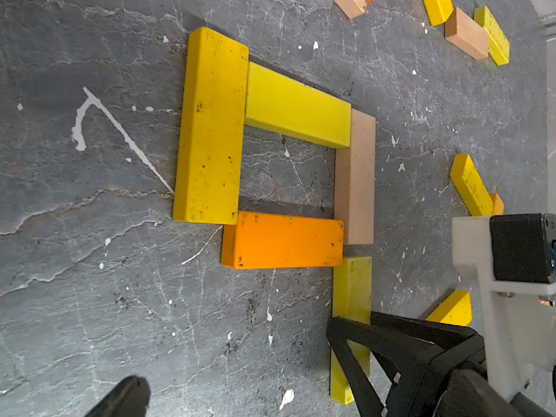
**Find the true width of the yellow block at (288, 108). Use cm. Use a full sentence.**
To fit around the yellow block at (288, 108), the fingers should spread 3.2 centimeters.

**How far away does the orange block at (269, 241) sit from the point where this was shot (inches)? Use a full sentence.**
From where the picture was taken, the orange block at (269, 241) is about 8.3 inches away.

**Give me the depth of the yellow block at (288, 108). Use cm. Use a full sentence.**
The yellow block at (288, 108) has a depth from the camera of 22.3 centimeters.

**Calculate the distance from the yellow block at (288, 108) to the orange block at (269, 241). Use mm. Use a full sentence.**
The real-world distance between the yellow block at (288, 108) and the orange block at (269, 241) is approximately 73 millimeters.

